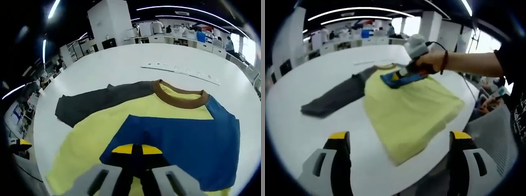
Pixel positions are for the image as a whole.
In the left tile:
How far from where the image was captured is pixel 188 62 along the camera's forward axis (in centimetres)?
28.9

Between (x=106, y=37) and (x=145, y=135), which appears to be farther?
(x=106, y=37)

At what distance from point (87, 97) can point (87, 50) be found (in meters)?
6.390

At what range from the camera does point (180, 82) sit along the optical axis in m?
0.207

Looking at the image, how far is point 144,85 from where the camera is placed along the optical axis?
0.692 ft

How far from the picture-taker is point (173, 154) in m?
0.099

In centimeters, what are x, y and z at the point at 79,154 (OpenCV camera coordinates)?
(-10.5, 9.3, 11.7)

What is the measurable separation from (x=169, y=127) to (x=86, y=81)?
1.205 feet

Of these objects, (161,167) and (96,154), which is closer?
(161,167)

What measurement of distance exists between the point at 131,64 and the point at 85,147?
0.350 meters

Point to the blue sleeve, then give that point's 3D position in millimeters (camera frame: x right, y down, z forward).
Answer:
[179,143], at (66, 58, 107)

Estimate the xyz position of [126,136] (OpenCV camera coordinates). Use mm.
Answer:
(-15, 51, 132)

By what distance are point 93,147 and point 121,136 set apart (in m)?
0.056

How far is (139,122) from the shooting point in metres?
0.146

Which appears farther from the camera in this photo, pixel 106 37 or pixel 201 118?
pixel 106 37

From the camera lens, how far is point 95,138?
13.7cm

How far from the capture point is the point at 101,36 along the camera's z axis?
1.931 metres

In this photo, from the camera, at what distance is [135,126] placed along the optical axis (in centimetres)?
14.3
